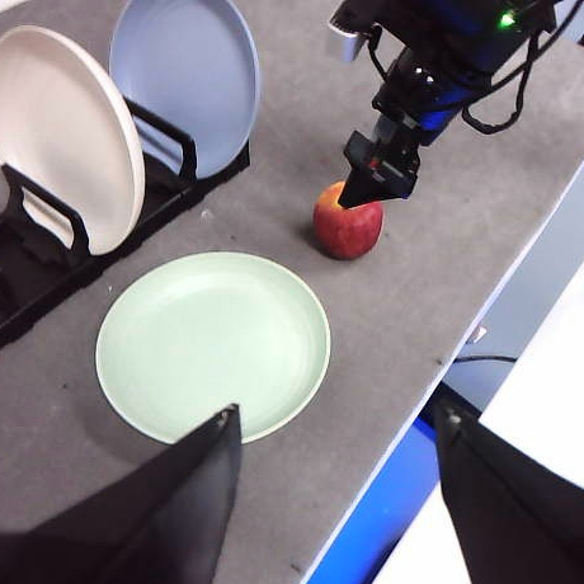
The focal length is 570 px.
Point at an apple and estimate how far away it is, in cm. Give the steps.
Pixel: (348, 234)
Edges: (315, 206), (376, 240)
Apparent size = √((376 − 315)² + (240 − 206)²) = 70 px
Physical size ≈ 7.0 cm
Depth = focal length × physical size ÷ apparent size = 570 × 7.0 ÷ 70 = 57.0 cm
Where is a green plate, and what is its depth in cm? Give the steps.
Pixel: (219, 329)
Edges: (96, 349), (329, 345)
Apparent size = √((329 − 96)² + (349 − 345)²) = 233 px
Physical size ≈ 19.8 cm
Depth = focal length × physical size ÷ apparent size = 570 × 19.8 ÷ 233 = 48.4 cm
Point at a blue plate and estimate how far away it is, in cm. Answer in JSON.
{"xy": [184, 60], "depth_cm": 60.2}
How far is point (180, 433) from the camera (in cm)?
47.0
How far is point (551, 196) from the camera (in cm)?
66.4
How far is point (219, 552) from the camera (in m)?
0.12
